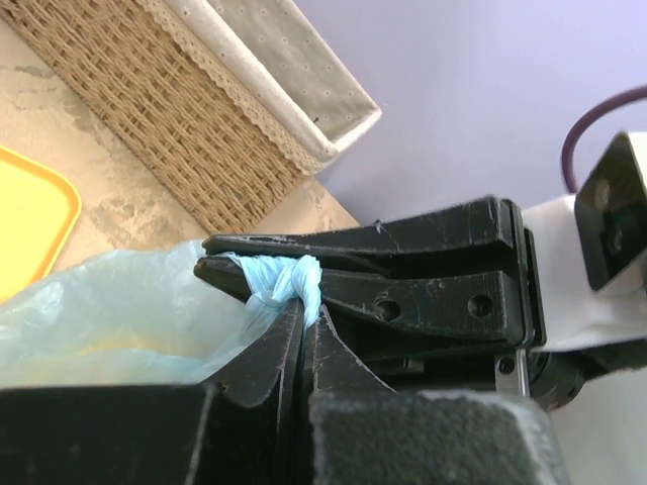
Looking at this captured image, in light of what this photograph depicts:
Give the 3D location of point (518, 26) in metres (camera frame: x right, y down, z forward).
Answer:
(0.275, -0.321, 0.570)

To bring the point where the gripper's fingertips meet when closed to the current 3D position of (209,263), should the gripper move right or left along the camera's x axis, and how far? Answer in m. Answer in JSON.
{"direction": "left", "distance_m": 0.040}

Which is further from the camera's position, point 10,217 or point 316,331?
point 10,217

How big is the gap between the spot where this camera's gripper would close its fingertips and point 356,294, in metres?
0.019

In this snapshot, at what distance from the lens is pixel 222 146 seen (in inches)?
15.79

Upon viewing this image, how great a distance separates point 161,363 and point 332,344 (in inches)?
8.54

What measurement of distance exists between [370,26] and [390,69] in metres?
0.071

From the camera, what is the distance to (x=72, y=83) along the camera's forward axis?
41.6 cm

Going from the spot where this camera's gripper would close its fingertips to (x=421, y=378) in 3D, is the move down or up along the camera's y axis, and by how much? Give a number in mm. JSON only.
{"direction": "down", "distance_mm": 29}

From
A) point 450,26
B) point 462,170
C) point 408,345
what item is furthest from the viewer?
point 462,170

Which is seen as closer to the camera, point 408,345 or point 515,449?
point 515,449

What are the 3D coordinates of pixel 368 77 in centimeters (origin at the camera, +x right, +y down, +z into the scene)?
(6.4, -28.1, 65.5)

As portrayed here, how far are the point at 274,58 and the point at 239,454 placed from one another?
1.992ft

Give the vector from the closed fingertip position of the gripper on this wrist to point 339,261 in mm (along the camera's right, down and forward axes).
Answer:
(12, -18, 12)

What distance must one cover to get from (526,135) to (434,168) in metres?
0.156

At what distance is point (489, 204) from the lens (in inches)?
5.85

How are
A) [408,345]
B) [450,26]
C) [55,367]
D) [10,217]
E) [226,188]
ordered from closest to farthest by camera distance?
[408,345] < [55,367] < [10,217] < [226,188] < [450,26]

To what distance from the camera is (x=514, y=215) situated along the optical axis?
15.3cm

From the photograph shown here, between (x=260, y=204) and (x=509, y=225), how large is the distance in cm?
30.7

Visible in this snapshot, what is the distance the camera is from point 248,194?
1.370ft

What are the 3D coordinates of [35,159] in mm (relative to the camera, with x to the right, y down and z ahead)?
(-265, -78, 351)

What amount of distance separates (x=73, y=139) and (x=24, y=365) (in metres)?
0.233

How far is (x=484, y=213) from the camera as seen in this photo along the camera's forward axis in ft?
0.485

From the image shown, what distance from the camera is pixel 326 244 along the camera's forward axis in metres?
0.162

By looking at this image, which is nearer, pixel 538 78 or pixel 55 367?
pixel 55 367

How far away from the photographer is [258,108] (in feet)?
1.203

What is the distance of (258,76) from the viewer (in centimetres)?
35.0
